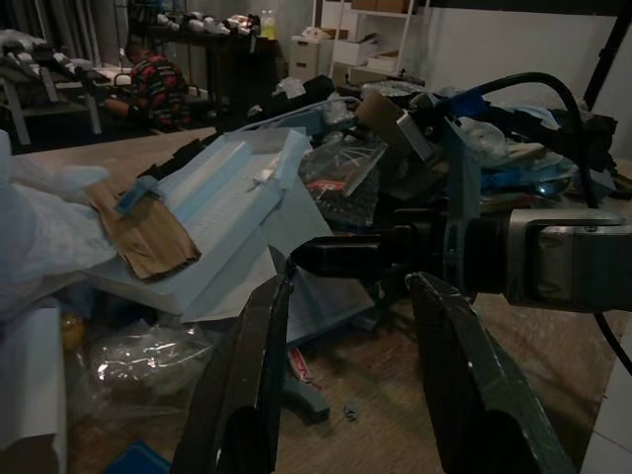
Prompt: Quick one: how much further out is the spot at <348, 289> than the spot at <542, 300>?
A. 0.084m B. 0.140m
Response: A

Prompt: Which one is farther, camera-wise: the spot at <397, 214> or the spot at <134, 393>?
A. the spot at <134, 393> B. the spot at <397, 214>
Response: B

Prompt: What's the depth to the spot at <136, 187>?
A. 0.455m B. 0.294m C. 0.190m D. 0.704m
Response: B

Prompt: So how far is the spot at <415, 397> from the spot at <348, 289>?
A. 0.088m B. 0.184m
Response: A

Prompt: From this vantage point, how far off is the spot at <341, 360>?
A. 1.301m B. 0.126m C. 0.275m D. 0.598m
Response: C

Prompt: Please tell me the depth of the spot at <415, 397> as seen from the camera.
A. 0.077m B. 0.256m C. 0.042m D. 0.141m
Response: B

